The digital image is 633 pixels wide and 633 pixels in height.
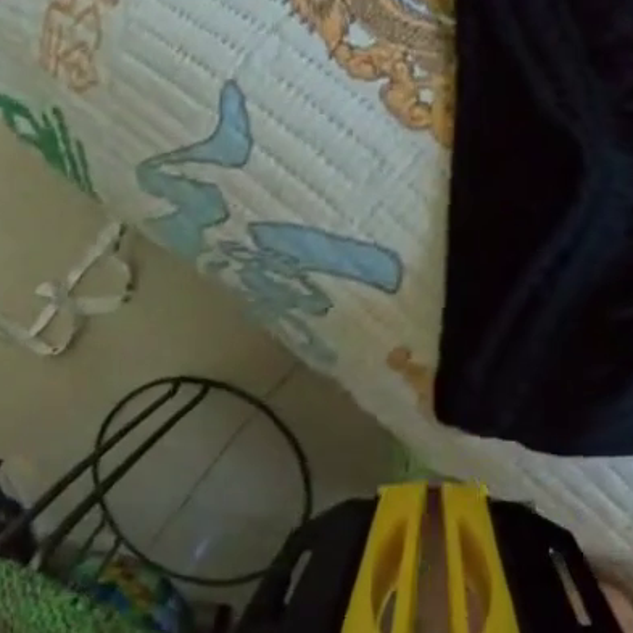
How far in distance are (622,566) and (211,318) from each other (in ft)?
2.02

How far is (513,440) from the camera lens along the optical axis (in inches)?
8.14

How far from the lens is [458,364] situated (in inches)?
8.05

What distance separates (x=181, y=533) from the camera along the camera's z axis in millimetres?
731

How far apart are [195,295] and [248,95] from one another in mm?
518

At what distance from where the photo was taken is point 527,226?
18.0 cm

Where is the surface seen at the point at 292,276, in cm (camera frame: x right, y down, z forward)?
(-1.2, -2.0, 23.1)

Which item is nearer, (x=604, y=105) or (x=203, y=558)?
(x=604, y=105)

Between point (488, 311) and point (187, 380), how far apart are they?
585 millimetres

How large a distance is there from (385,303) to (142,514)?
70.8 cm

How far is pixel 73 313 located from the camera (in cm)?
70.1

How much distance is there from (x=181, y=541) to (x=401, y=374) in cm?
68.3

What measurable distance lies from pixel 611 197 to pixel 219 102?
0.568 feet

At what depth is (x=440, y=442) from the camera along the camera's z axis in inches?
9.41

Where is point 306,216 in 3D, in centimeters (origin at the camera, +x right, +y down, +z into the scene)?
(-0.5, -4.5, 21.0)

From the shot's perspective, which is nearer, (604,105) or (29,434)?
(604,105)

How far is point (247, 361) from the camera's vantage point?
0.69 m

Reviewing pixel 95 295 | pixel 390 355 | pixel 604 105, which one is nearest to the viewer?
pixel 604 105

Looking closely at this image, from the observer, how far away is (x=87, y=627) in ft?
0.76

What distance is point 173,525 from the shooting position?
0.73 metres

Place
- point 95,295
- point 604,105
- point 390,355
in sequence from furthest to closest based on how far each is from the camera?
point 95,295 → point 390,355 → point 604,105

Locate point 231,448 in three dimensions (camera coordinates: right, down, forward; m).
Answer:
(-0.141, 0.201, 0.706)
